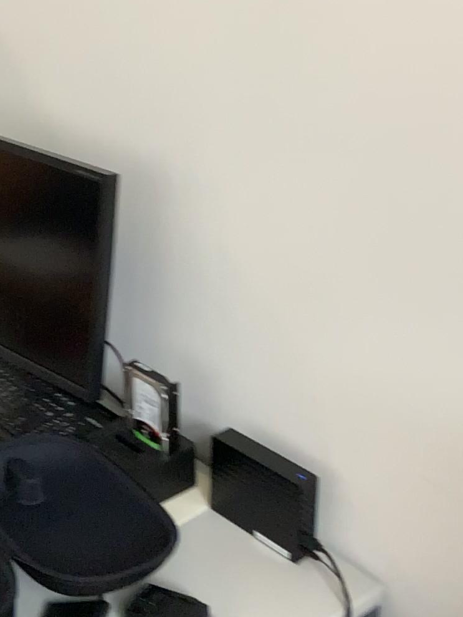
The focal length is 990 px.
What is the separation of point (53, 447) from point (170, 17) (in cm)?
65

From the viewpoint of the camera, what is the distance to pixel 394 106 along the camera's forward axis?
1127mm

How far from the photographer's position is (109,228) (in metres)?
1.64

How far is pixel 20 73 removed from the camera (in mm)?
1770

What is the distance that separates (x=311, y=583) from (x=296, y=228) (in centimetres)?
46

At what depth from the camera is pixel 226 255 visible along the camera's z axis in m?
1.44

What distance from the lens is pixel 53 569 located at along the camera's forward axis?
1.31m

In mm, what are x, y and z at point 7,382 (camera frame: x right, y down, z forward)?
(-384, 124, 1735)

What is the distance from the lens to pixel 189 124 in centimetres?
143

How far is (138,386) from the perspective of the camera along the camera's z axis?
155 centimetres

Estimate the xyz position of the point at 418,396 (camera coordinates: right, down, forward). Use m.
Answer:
(0.23, 0.11, 1.22)

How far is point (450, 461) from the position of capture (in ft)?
3.94

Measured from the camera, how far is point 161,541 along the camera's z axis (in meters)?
1.36

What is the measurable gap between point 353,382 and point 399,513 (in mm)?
174

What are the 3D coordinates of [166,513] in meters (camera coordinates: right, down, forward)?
(-0.09, 0.29, 1.43)
